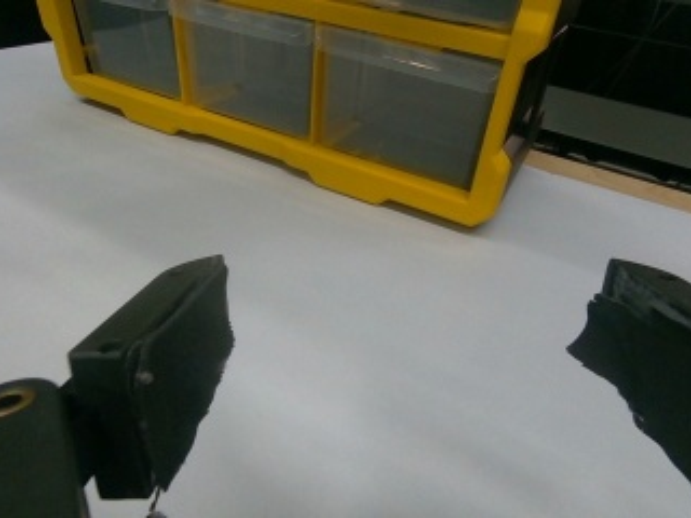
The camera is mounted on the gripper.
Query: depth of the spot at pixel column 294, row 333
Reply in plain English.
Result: The depth is 22.4 centimetres.
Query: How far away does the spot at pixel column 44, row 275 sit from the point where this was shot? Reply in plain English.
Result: About 24.4 centimetres from the camera.
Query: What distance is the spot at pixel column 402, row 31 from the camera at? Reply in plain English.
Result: Around 26.4 centimetres.
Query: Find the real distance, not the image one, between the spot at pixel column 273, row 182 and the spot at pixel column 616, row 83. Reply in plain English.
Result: About 142.6 centimetres.
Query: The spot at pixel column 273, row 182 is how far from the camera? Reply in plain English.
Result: The spot at pixel column 273, row 182 sits about 34.1 centimetres away.
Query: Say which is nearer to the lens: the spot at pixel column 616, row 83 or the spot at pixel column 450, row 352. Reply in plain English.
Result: The closer one is the spot at pixel column 450, row 352.
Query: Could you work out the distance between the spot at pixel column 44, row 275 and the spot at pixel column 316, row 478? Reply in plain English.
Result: Approximately 17.6 centimetres.
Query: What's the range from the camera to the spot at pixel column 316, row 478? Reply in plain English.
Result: Maybe 16.7 centimetres.
